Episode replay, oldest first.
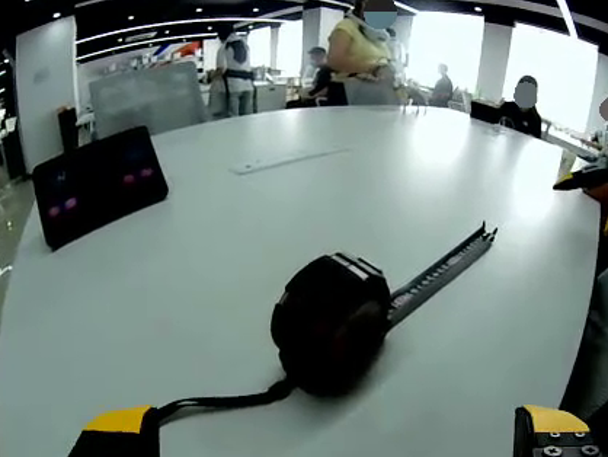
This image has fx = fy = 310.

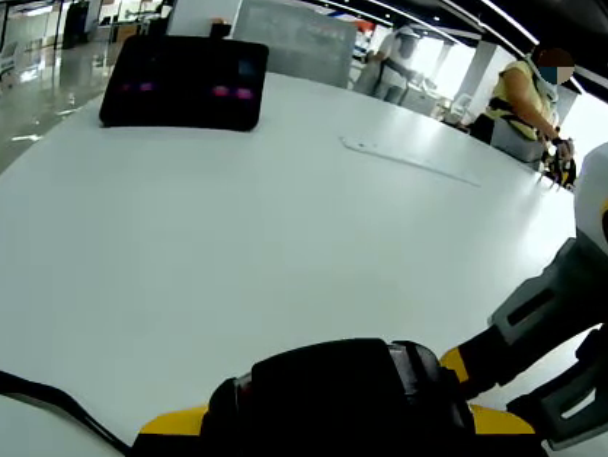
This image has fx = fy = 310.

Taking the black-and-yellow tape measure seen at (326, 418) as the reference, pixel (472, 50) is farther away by 199.8 inches.
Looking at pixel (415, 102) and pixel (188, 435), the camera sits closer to pixel (188, 435).
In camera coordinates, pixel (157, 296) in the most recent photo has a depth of 6.7 inches.
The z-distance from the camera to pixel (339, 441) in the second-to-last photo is 6.4 inches.
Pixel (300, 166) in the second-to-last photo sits 23.8 inches from the camera.
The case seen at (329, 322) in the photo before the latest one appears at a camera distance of 6.8 inches.
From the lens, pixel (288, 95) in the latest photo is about 26.3 inches away.
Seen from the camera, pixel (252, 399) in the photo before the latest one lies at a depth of 7.4 inches.
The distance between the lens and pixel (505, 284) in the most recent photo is 11.0 inches.
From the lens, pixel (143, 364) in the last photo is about 5.2 inches away.
